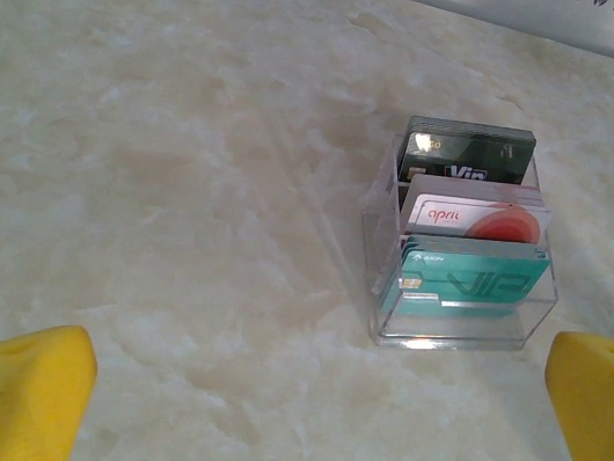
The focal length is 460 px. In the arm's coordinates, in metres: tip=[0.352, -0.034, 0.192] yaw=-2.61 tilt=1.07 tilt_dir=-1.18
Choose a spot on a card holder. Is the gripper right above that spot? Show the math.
Card holder: at (410, 316)
Where the gripper would land: (231, 437)
Offset right in the image ≈ 0.104 m
Offset up in the image ≈ 0.070 m
Image right, in the arm's axes = (cos(yaw), sin(yaw)) = (cos(-2.61), sin(-2.61)) = (-0.862, -0.507)
Image up, in the arm's axes = (-sin(yaw), cos(yaw)) = (0.507, -0.862)
Move = offset right × image right + offset up × image up = 0.104 × (-0.862, -0.507) + 0.070 × (0.507, -0.862) = (-0.054, -0.113) m
Goal = tip + move = (0.352, -0.034) + (-0.054, -0.113) = (0.298, -0.147) m
Distance to move = √((-0.054)² + (-0.113)²) = 0.125 m
Lined up (within 0.02 m)? 0.125 ≥ 0.02, so no
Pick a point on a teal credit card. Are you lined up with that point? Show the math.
Teal credit card: at (448, 275)
Where the gripper would land: (231, 437)
Offset right in the image ≈ 0.112 m
Offset up in the image ≈ 0.085 m
Image right, in the arm's axes = (cos(yaw), sin(yaw)) = (cos(-2.61), sin(-2.61)) = (-0.862, -0.507)
Image up, in the arm's axes = (-sin(yaw), cos(yaw)) = (0.507, -0.862)
Move = offset right × image right + offset up × image up = 0.112 × (-0.862, -0.507) + 0.085 × (0.507, -0.862) = (-0.053, -0.130) m
Goal = tip + move = (0.352, -0.034) + (-0.053, -0.130) = (0.299, -0.164) m
Distance to move = √((-0.053)² + (-0.130)²) = 0.140 m
Lined up (within 0.02 m)? 0.140 ≥ 0.02, so no
